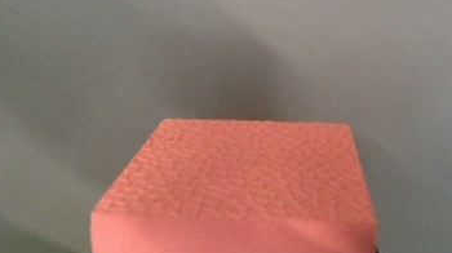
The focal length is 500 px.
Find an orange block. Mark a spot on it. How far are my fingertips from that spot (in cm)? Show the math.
Where the fingertips would meet: at (250, 250), depth ≈ 16.4 cm
Orange block: at (235, 230), depth ≈ 10.1 cm
Forward = object depth − fingertip depth = 10.1 − 16.4 = -6.3 cm
Right of the fingertips ≈ 0.1 cm
Down from the fingertips ≈ -2.8 cm
Straight-line distance = √(forward² + right² + down²) = √((-6.3)² + 0.1² + (-2.8)²) = 6.9 cm
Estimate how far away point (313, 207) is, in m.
0.106
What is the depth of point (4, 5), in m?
0.191
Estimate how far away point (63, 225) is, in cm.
20.6
